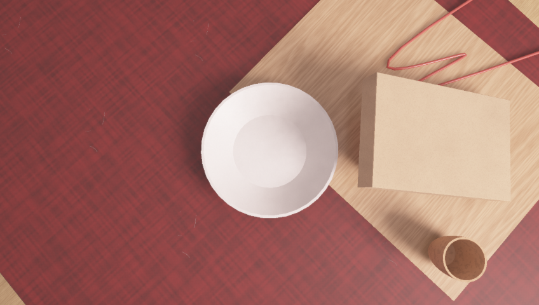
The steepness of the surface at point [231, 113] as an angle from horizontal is 34 deg.
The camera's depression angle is 82 deg.
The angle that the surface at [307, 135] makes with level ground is 26 deg.
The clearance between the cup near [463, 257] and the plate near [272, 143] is 5.3 in.
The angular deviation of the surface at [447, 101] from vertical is 73 deg.
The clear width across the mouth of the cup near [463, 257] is 1.6 in.
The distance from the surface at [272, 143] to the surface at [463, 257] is 10.1 in.
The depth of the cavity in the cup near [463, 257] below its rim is 1.8 in.
